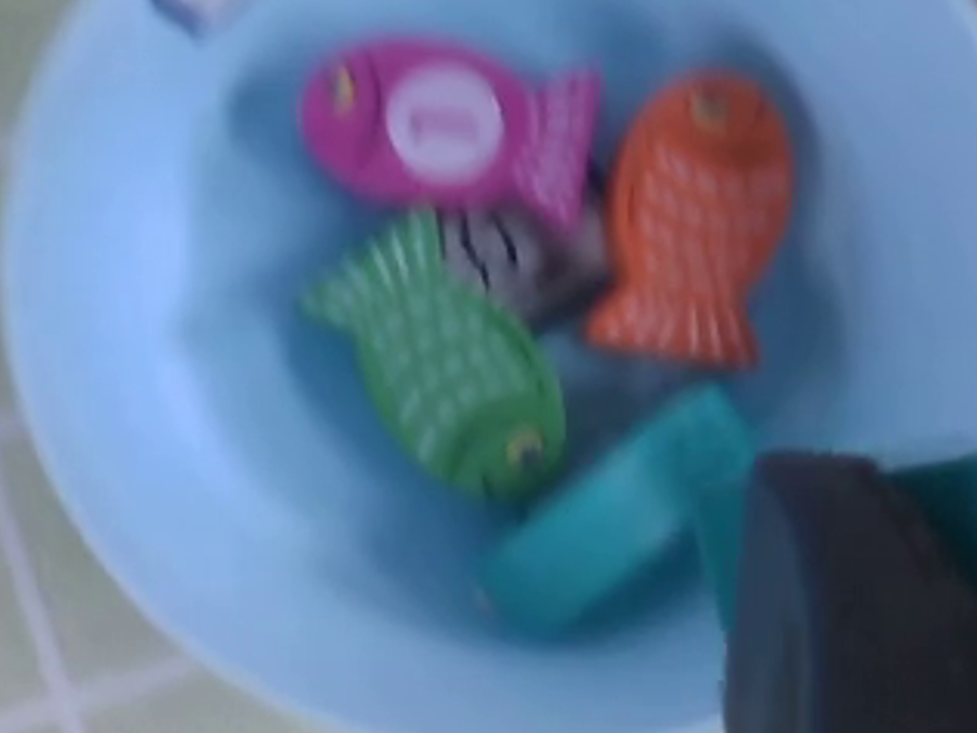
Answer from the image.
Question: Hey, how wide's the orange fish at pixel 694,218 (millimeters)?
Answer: around 23 mm

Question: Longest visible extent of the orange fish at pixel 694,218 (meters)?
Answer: around 0.039 m

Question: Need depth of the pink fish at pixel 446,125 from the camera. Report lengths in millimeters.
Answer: around 247 mm

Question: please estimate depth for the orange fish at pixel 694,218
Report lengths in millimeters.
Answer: around 244 mm

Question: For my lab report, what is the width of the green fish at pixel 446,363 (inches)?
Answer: around 0.9 in

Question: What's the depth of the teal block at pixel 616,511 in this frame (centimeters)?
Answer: around 23.1 cm

